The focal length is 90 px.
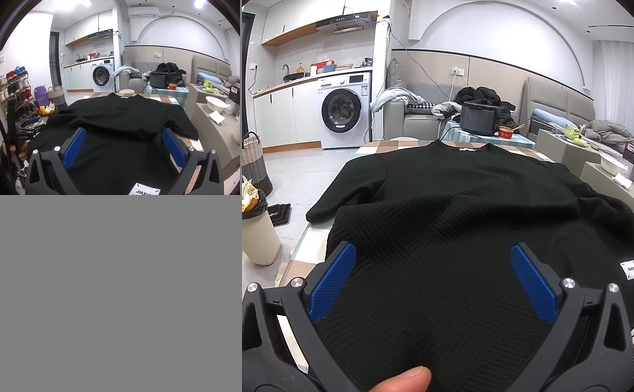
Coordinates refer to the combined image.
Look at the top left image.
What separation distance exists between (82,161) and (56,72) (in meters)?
3.33

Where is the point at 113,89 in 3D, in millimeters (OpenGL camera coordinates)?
(-297, 382, -2475)

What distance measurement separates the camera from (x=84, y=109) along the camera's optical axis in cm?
47.5

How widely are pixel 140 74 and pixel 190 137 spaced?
1971 millimetres

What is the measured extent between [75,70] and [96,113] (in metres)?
2.83

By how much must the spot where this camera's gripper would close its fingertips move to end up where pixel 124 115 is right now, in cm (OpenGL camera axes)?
(0.1, -1.8, -28.7)

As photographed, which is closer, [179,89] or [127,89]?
[179,89]

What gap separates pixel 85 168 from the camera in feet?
0.58

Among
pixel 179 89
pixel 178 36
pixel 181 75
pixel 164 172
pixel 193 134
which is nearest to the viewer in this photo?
pixel 164 172

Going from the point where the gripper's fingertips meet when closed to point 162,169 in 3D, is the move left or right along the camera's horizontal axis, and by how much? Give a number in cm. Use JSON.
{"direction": "right", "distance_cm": 9.1}

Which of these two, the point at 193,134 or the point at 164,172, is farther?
the point at 193,134

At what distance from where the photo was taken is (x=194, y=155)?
0.182ft

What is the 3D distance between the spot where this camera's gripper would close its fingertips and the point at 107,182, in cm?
14.4

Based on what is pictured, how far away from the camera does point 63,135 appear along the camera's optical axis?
11.39 inches

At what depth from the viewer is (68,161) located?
62 millimetres

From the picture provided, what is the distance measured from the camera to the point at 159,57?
246.7cm

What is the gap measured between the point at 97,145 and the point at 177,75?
1.74 meters

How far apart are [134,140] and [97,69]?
92.08 inches

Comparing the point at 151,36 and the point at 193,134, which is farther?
the point at 151,36

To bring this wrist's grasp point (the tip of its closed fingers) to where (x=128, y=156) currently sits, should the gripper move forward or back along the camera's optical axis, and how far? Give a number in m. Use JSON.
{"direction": "forward", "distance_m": 0.094}

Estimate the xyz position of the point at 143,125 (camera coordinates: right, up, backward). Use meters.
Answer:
(0.072, -0.081, -0.336)

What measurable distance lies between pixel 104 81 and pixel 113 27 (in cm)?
154.0

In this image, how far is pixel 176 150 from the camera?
0.251 ft

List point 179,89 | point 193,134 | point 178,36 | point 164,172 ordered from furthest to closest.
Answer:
point 178,36 > point 179,89 > point 193,134 > point 164,172

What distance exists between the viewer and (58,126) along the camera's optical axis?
320 mm

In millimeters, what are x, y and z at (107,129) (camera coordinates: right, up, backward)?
(-59, -91, -311)

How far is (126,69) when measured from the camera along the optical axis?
6.371 feet
